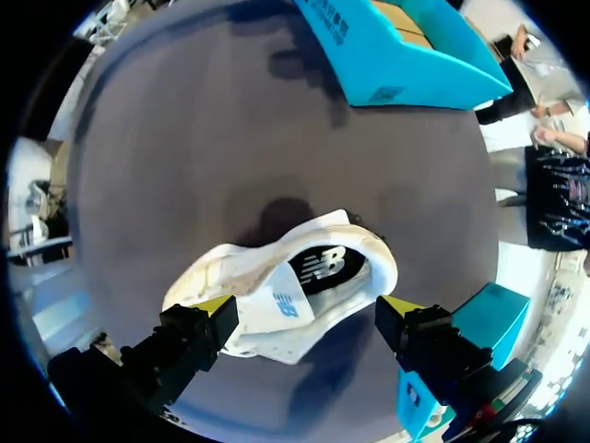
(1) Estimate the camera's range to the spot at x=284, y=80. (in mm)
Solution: 217
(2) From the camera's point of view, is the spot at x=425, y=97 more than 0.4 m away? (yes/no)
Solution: no
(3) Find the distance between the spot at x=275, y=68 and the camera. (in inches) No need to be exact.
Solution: 8
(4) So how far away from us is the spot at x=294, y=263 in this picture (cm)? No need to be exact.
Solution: 20
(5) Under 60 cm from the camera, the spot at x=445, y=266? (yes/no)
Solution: yes
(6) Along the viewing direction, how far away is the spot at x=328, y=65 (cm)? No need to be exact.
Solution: 22
